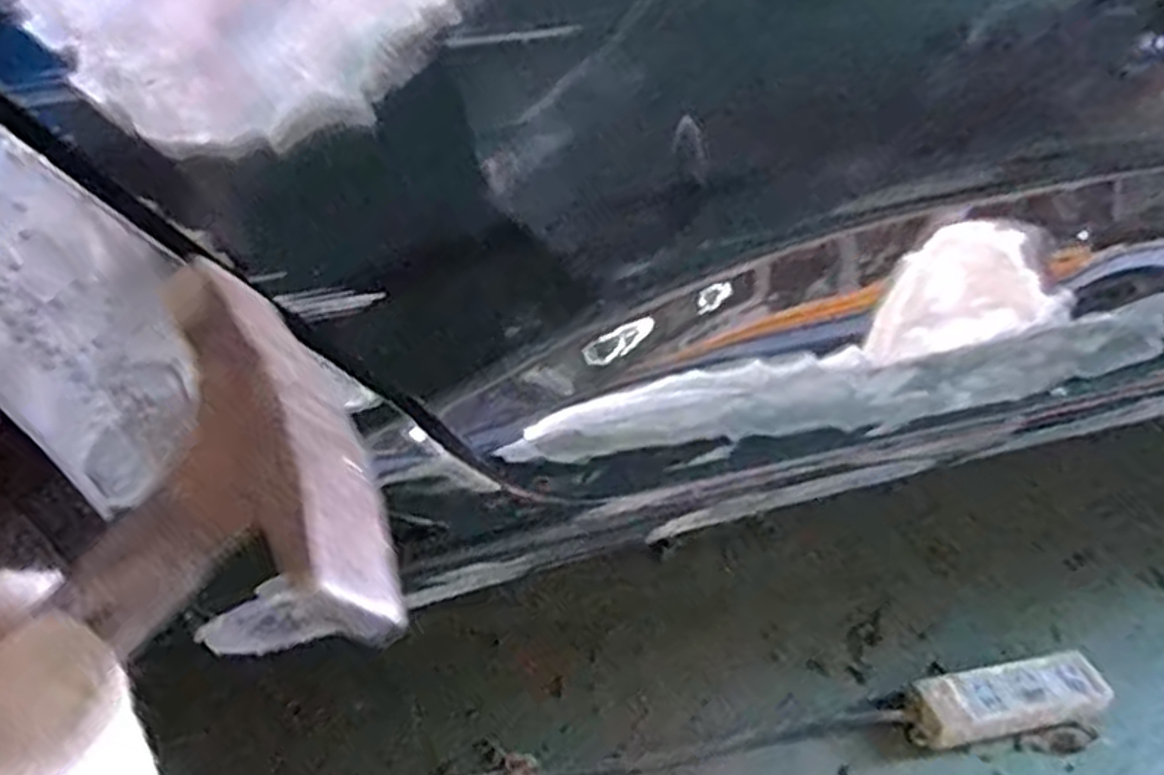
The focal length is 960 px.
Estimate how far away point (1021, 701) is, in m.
0.834
